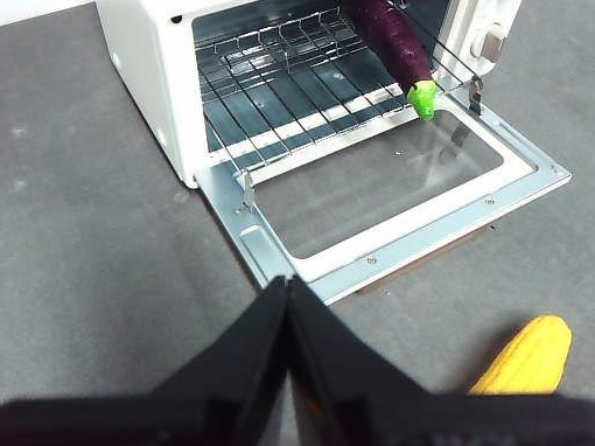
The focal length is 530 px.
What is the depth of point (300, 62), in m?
0.59
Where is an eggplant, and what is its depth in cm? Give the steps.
Location: (379, 22)
Edges: (382, 60), (414, 36)
Size in pixels = √((414 - 382)² + (60 - 36)²) = 40 px
Real size ≈ 3.5 cm
Depth = focal length × real size / size in pixels = 530 × 3.5 / 40 = 46.4 cm
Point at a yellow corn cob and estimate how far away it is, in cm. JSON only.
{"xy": [527, 367], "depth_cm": 35.9}
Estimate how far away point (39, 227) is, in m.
0.47
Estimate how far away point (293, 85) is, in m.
0.57
